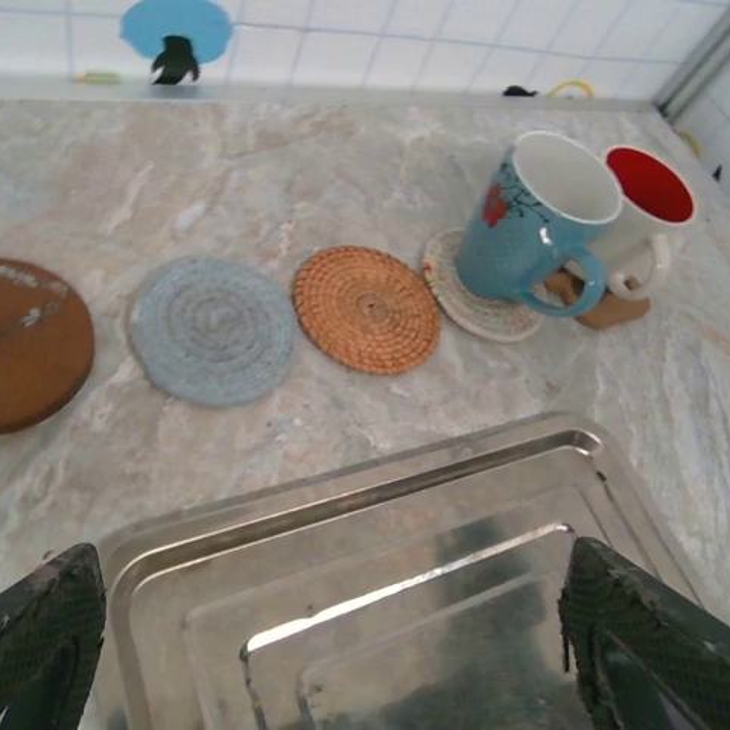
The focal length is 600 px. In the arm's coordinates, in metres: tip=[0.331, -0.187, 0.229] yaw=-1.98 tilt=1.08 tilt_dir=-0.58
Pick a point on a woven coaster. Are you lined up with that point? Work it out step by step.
Woven coaster: at (365, 307)
Where the gripper would land if lowered vertically: (188, 686)
Error right in the picture ≈ 0.094 m
Error up in the picture ≈ 0.236 m
Picture right, in the arm's axes = (cos(yaw), sin(yaw)) = (cos(-1.98), sin(-1.98)) = (-0.398, -0.917)
Picture up, in the arm's axes = (-sin(yaw), cos(yaw)) = (0.917, -0.398)
Move = error right × picture right + error up × picture up = 0.094 × (-0.398, -0.917) + 0.236 × (0.917, -0.398) = (0.179, -0.180) m
Goal = tip + move = (0.331, -0.187) + (0.179, -0.180) = (0.510, -0.367) m
Length of the move = √(0.179² + (-0.180)²) = 0.254 m
Lined up (within 0.02 m)? 0.254 ≥ 0.02, so no
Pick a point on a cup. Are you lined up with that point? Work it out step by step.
Cup: at (514, 221)
Where the gripper would land if lowered vertically: (188, 686)
Error right in the picture ≈ 0.167 m
Error up in the picture ≈ 0.261 m
Picture right, in the arm's axes = (cos(yaw), sin(yaw)) = (cos(-1.98), sin(-1.98)) = (-0.398, -0.917)
Picture up, in the arm's axes = (-sin(yaw), cos(yaw)) = (0.917, -0.398)
Move = error right × picture right + error up × picture up = 0.167 × (-0.398, -0.917) + 0.261 × (0.917, -0.398) = (0.173, -0.257) m
Goal = tip + move = (0.331, -0.187) + (0.173, -0.257) = (0.504, -0.444) m
Length of the move = √(0.173² + (-0.257)²) = 0.310 m
Lined up (within 0.02 m)? 0.310 ≥ 0.02, so no
